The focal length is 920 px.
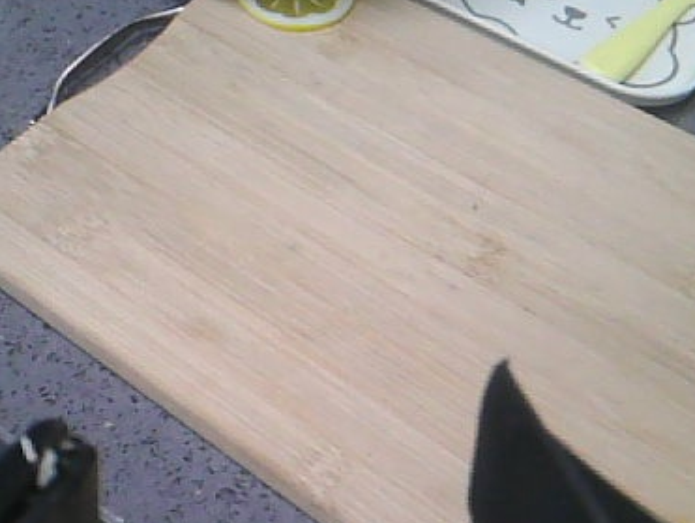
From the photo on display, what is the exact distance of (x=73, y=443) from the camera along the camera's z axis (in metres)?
0.104

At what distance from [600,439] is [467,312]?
0.208 feet

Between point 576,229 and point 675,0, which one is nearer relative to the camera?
point 576,229

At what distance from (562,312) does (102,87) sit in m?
0.215

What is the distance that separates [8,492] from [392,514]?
0.749 feet

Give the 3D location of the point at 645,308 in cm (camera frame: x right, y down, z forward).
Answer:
(11.2, 1.7, 36.5)

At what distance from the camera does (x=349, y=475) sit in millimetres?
311

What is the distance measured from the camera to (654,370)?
13.75 inches

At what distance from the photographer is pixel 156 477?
31.7cm

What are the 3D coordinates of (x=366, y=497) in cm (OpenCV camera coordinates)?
(0.6, 7.7, 30.8)

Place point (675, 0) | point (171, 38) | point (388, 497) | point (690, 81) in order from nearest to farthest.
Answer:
1. point (388, 497)
2. point (171, 38)
3. point (690, 81)
4. point (675, 0)

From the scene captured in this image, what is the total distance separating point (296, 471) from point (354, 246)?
0.315 ft

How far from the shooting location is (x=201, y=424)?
319 millimetres

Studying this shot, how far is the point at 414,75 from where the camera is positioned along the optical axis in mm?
425

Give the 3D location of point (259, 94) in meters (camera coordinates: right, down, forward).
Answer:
(-0.039, -0.074, 0.406)

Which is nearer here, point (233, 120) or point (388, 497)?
point (388, 497)

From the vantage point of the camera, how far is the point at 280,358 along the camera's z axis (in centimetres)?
33.2

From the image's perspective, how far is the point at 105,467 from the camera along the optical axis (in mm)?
317

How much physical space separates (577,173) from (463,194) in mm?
52

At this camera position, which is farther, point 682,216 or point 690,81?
point 690,81

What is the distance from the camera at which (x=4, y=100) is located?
1.337ft

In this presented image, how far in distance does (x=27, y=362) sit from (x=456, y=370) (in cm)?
15.8

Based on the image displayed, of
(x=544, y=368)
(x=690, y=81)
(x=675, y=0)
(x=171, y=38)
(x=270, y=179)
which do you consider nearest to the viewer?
(x=544, y=368)
